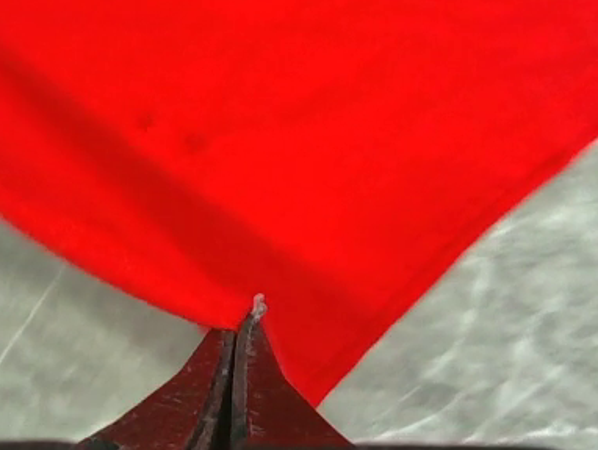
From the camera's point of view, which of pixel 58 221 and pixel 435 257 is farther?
pixel 435 257

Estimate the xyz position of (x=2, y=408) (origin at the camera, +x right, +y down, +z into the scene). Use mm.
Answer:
(-120, 74, 237)

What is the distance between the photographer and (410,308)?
0.285 m

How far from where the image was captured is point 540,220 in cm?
30.4

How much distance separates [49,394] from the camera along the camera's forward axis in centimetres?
24.2

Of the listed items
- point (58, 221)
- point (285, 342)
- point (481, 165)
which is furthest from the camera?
point (481, 165)

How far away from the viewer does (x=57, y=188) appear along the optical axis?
0.244m

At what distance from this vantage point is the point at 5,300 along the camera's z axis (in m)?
0.238

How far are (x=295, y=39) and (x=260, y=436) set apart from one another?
0.221 m

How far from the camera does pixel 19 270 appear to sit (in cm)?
24.0

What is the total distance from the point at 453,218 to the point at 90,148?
0.164 m

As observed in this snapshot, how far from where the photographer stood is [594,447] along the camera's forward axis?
12.23 inches

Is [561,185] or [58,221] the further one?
[561,185]

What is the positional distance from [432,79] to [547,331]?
0.437 feet

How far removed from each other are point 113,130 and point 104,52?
32mm

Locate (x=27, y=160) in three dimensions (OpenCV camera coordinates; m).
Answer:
(-0.109, -0.026, 0.241)

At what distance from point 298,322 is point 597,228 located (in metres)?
0.159

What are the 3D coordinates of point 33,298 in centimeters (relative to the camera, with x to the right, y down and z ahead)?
(-10.7, 3.0, 24.1)

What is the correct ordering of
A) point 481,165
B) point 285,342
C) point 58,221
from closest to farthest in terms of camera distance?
point 58,221 → point 285,342 → point 481,165

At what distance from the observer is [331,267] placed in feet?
0.899

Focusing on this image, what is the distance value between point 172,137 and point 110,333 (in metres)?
0.086

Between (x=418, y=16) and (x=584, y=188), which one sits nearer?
(x=418, y=16)

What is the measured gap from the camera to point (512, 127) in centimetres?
29.9
